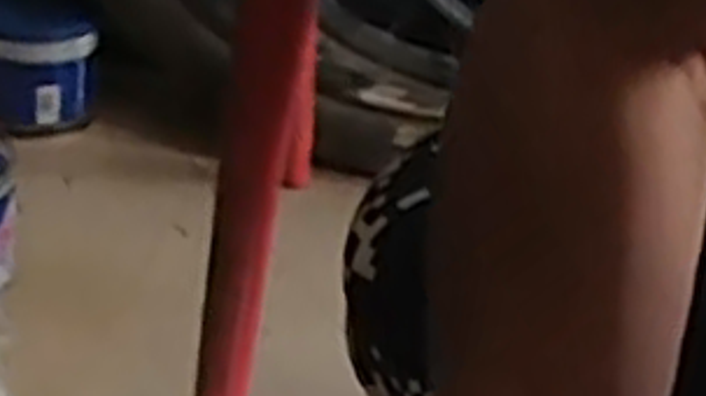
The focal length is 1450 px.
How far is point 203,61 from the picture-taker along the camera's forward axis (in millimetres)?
1236

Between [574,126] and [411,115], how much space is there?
718mm

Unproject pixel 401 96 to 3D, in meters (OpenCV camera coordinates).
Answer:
(0.037, -0.077, 1.108)

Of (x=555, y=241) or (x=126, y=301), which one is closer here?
(x=555, y=241)

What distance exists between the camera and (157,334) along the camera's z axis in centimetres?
92.4

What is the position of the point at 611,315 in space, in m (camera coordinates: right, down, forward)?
(0.070, 0.032, 0.396)

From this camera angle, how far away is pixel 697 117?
414mm

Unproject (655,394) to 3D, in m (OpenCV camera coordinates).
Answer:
(0.084, 0.055, 0.404)

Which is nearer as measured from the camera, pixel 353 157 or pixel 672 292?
pixel 672 292

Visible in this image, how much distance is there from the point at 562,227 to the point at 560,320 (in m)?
0.025

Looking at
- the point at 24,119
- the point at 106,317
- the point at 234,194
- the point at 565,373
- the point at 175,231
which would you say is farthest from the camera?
the point at 24,119

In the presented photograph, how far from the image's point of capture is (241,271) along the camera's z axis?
0.614 metres

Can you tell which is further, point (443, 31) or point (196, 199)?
point (443, 31)

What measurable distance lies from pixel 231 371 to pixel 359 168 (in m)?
0.480

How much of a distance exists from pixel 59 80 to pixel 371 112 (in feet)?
0.812

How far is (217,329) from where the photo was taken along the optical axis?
0.627 m

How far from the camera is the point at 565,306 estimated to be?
39.3cm

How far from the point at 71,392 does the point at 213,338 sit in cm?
26.0

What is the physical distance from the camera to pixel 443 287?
0.417 m

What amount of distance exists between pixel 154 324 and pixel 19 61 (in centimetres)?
28.3

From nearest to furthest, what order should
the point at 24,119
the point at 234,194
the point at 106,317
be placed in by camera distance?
the point at 234,194 < the point at 106,317 < the point at 24,119

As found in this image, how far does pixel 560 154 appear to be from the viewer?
15.60 inches

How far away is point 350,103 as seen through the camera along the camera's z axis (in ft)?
3.556
